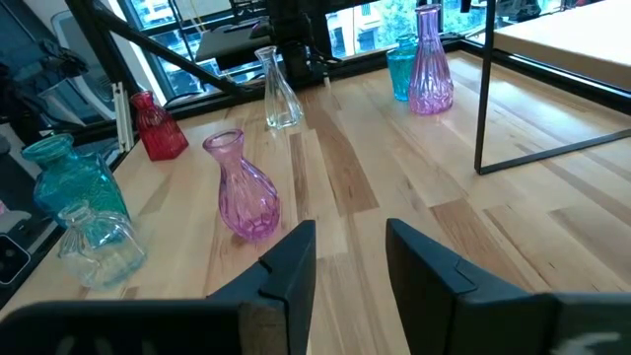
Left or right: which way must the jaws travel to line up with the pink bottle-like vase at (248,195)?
left
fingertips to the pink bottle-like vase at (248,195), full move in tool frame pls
80 millimeters to the left, 67 millimeters down, 183 millimeters forward
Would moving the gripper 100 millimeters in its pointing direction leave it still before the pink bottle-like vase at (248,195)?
yep
